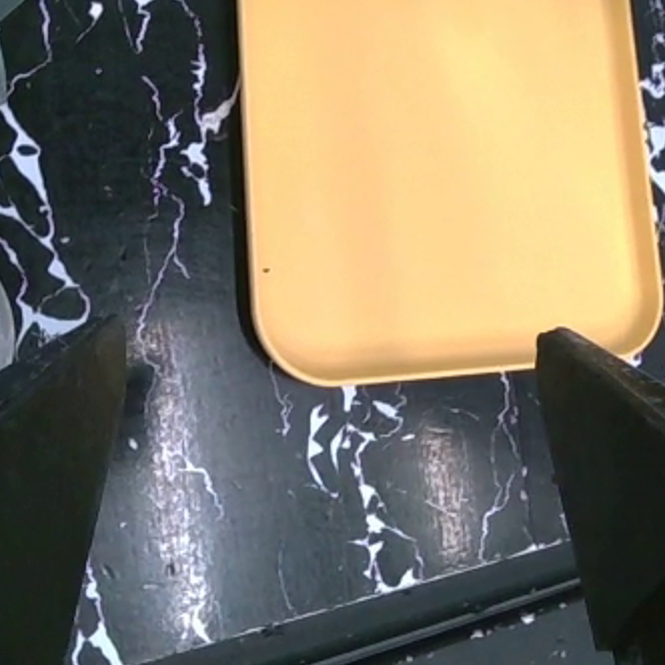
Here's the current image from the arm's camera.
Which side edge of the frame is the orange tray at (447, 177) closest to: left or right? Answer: Right.
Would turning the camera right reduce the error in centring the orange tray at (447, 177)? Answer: Yes.
